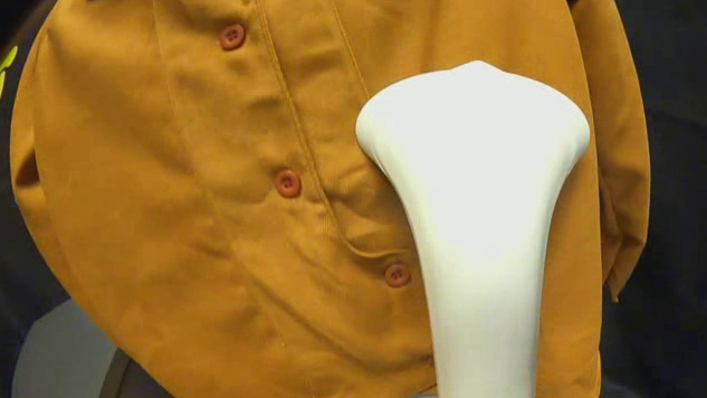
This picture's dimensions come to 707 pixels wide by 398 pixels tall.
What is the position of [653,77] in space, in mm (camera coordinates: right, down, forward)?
(450, -256, 417)

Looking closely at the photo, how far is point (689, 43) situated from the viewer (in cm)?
32.5

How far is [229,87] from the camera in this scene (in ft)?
0.601

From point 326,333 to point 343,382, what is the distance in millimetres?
54

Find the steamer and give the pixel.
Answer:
[474, 201]

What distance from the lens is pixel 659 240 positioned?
0.484 metres

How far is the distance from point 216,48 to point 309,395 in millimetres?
261

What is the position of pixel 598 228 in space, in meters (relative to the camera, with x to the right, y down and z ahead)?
(0.158, 0.019, 0.199)

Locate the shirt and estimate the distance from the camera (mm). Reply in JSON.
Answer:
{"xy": [259, 167], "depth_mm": 195}

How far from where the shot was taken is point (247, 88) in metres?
0.183

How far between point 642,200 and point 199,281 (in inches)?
12.68

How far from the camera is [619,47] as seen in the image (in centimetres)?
17.0

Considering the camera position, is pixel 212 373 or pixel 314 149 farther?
pixel 212 373

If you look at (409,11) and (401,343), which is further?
(401,343)

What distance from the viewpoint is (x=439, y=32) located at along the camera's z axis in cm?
17.3

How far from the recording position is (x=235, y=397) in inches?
8.65

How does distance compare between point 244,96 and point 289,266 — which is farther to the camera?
point 289,266

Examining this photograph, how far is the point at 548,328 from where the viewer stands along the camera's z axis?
203 millimetres

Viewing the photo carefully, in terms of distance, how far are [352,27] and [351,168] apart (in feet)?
0.277
